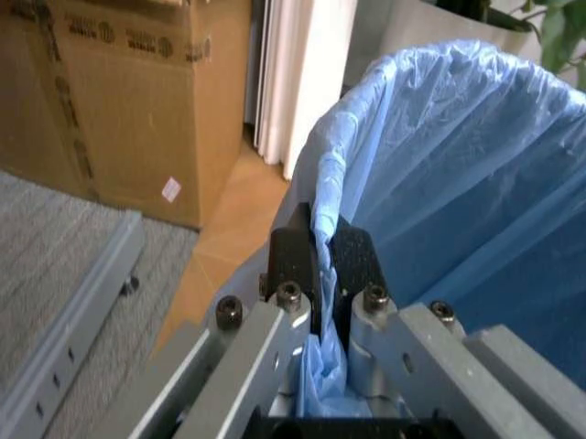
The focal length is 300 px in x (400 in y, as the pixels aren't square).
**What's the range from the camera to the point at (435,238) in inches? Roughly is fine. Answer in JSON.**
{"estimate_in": 9}

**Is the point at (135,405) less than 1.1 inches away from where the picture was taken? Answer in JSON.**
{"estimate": false}

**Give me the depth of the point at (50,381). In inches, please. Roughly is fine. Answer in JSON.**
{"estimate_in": 16}

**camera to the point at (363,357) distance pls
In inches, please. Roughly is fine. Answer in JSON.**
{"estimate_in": 3}

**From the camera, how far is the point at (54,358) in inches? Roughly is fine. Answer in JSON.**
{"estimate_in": 16}

